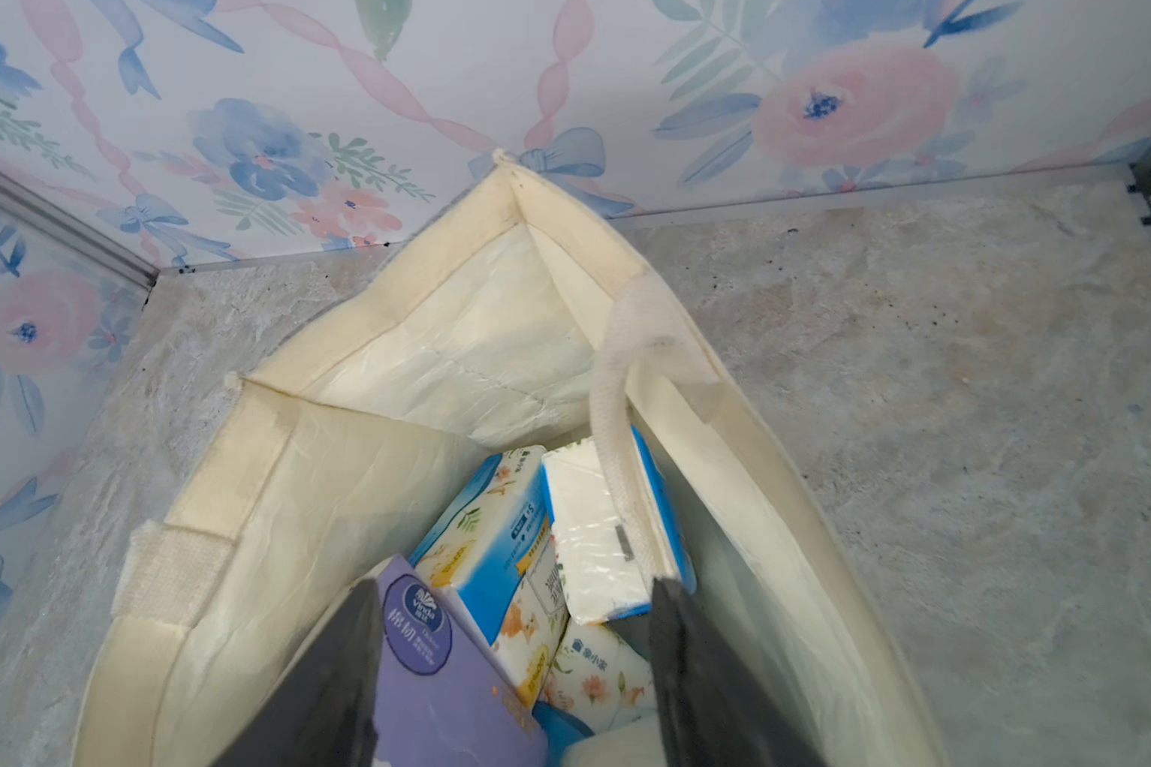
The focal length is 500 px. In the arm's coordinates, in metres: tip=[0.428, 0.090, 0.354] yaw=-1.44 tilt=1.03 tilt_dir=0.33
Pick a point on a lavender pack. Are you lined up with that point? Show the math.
Lavender pack: pixel (445, 656)
Where the gripper would land if it went straight down: (673, 634)
Offset right in the image ≈ -0.104 m
Offset up in the image ≈ -0.011 m
Image right, in the arm's axes = (cos(yaw), sin(yaw)) = (cos(-1.44), sin(-1.44)) = (0.130, -0.991)
Image up, in the arm's axes = (-sin(yaw), cos(yaw)) = (0.991, 0.130)
Move = offset right * image right + offset up * image up = -0.104 * (0.130, -0.991) + (-0.011) * (0.991, 0.130) = (-0.024, 0.102) m
Target = tip + move = (0.428, 0.090) + (-0.024, 0.102) = (0.404, 0.192) m
Length of the move = sqrt((-0.024)^2 + 0.102^2) = 0.105 m
Lined up (within 0.02 m)? 0.105 >= 0.02, so no
